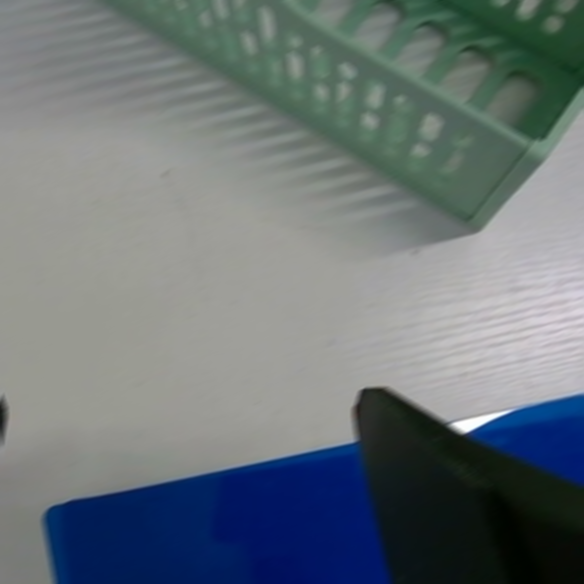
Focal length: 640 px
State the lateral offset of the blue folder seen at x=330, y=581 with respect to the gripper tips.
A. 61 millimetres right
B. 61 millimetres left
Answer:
A
